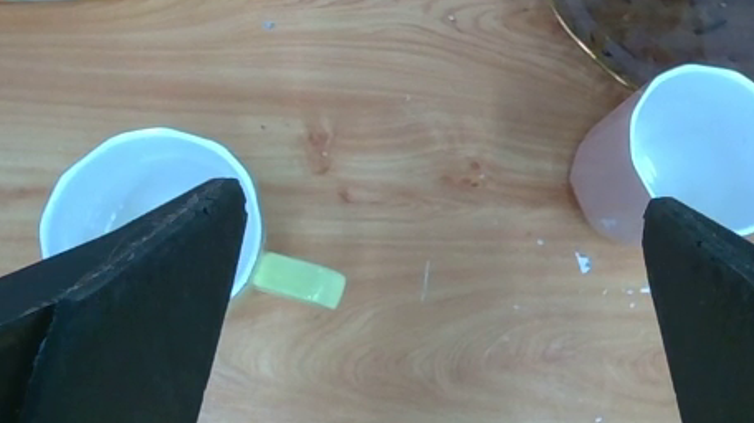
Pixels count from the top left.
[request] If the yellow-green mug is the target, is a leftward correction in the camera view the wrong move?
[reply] no
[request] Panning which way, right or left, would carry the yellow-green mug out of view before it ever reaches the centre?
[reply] right
